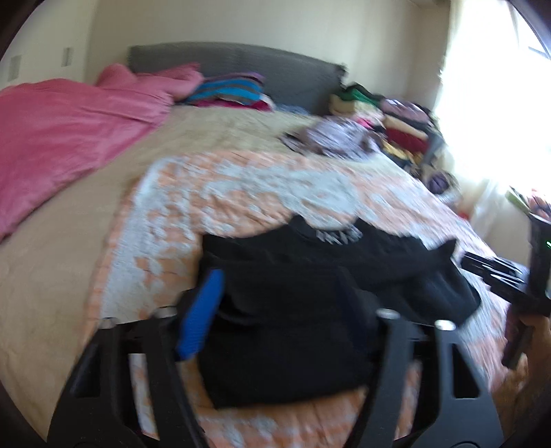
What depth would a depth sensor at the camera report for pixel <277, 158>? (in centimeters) 58.5cm
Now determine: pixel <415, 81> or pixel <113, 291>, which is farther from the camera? pixel <415, 81>
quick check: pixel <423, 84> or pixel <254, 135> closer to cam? pixel <254, 135>
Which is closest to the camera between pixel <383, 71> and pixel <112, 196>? pixel <112, 196>
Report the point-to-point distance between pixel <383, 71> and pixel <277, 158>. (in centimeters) 243.0cm
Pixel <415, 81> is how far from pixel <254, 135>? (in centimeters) 240.3cm
